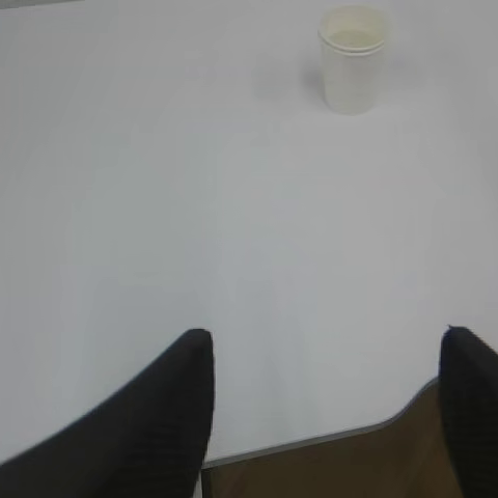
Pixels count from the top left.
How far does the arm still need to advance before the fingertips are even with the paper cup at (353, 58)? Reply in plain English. The forward distance from the fingertips along the gripper's pointing direction to the paper cup at (353, 58) is 0.399m.
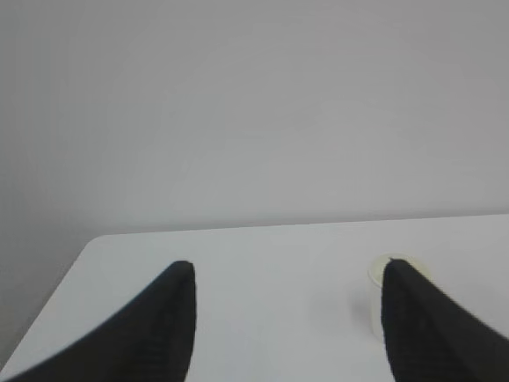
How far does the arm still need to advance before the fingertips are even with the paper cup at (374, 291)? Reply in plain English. The forward distance from the fingertips along the gripper's pointing direction to the paper cup at (374, 291) is 0.316m.
